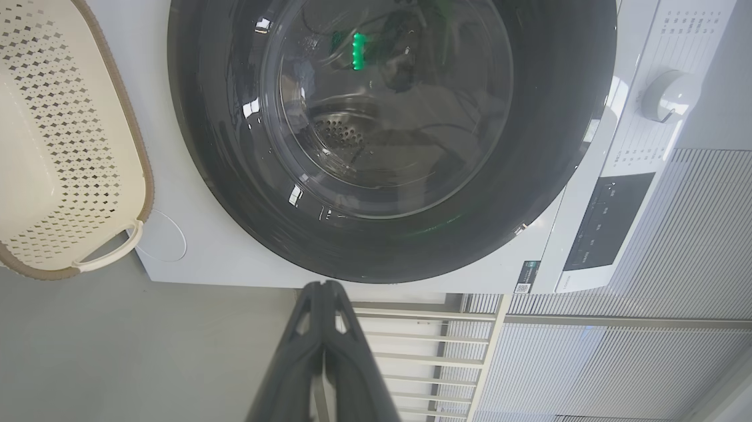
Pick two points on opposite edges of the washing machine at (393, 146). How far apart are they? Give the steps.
Physical size ≈ 66.7 cm
Opposite edges: (146, 146), (673, 146)
Size in pixels = 673 - 146 = 527 px
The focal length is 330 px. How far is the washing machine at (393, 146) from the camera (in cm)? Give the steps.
Distance from the camera = focal length * physical size / size in pixels = 330 * 66.7 / 527 = 41.8 cm
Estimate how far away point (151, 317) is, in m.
0.633
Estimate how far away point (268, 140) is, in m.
0.434
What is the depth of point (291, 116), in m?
0.437
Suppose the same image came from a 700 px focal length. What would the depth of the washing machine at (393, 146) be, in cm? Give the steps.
Distance from the camera = focal length * physical size / size in pixels = 700 * 66.7 / 527 = 88.6 cm
